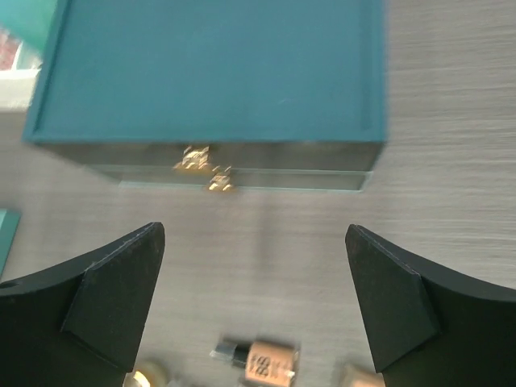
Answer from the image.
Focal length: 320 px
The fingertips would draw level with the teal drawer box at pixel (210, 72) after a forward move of 6.9in.
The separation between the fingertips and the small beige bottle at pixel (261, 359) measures 9.3in.
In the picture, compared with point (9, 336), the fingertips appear higher.
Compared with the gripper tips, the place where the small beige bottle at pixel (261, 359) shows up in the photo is lower.
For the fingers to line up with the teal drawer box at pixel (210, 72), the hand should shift 1.6in left.
